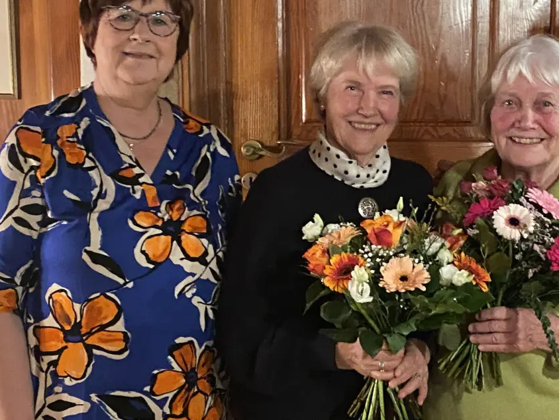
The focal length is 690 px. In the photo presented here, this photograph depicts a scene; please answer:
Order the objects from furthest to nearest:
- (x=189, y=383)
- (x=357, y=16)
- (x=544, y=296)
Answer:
(x=357, y=16) > (x=189, y=383) > (x=544, y=296)

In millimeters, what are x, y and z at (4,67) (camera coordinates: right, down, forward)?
(-869, -457, 2341)

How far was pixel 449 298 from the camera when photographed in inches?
44.5

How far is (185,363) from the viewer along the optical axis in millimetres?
1402

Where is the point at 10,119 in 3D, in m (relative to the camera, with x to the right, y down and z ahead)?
(-0.86, -0.30, 2.37)

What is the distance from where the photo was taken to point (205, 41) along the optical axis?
218 centimetres

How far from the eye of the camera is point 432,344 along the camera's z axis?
4.60 ft

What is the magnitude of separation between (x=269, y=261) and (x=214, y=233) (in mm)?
158

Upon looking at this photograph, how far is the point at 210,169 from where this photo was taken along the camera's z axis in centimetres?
149

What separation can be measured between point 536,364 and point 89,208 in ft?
2.95

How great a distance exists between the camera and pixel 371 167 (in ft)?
4.61

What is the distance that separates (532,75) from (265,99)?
1.05 m

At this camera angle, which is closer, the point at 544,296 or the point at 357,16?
the point at 544,296

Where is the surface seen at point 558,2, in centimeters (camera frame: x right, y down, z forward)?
(86, -64, 203)

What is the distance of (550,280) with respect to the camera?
1157 millimetres

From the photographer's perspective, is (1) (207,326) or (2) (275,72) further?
(2) (275,72)

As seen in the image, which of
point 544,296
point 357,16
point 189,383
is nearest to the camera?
point 544,296

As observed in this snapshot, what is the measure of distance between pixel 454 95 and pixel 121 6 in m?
1.15

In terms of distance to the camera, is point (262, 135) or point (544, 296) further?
point (262, 135)

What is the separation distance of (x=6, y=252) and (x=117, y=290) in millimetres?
206

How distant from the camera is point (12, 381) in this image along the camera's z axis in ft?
4.42

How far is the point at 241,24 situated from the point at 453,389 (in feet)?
4.41

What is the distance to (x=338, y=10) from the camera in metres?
2.14
